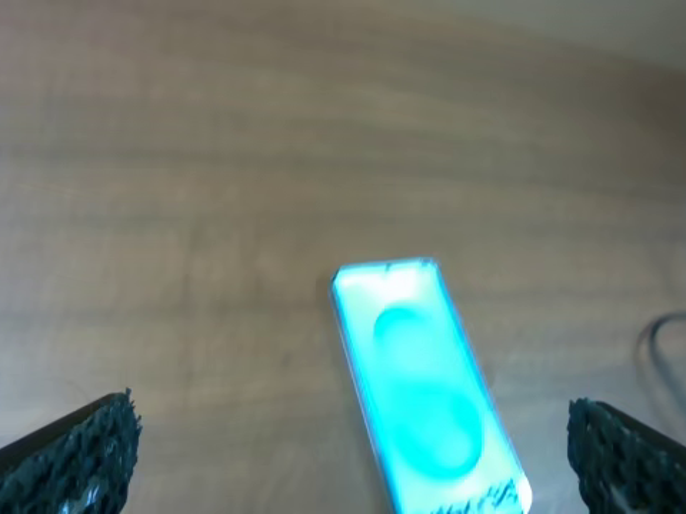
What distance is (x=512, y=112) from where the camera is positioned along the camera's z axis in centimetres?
42.7

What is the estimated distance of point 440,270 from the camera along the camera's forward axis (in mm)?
295

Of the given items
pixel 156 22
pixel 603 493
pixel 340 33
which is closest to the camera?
pixel 603 493

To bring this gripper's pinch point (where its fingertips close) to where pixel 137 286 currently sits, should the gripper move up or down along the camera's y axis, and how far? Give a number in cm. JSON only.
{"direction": "up", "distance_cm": 2.0}

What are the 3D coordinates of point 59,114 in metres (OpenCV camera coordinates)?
(-0.160, -0.080, 0.266)

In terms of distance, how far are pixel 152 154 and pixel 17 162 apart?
0.212 feet

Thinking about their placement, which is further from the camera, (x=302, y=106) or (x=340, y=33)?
(x=340, y=33)

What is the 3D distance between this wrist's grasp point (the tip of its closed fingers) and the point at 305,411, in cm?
13.4

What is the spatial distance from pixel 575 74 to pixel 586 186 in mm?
190

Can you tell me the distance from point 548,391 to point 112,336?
23.9 centimetres

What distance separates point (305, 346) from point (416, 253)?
100 millimetres

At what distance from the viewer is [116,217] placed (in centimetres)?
24.4

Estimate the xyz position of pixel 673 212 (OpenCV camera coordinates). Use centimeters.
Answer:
(31.9, -4.3, 42.9)

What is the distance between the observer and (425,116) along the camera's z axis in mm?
378

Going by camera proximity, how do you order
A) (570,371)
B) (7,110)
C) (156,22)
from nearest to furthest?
(7,110)
(570,371)
(156,22)

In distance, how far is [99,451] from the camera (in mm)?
83

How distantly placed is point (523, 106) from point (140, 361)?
15.71 inches

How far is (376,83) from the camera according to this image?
1.248 ft

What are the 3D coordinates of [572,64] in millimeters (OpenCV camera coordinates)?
(267, -224, 526)

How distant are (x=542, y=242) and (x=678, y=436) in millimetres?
154

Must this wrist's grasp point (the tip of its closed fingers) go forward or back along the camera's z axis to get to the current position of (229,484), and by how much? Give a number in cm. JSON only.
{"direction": "forward", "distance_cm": 10.0}

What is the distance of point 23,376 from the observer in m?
0.194

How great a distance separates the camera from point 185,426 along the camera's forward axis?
0.665 feet

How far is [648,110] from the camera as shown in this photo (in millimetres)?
532

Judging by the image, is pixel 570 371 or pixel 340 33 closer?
pixel 570 371

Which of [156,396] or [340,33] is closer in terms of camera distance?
[156,396]

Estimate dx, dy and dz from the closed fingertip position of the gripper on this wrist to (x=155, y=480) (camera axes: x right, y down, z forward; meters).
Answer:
(-0.079, 0.056, 0.093)
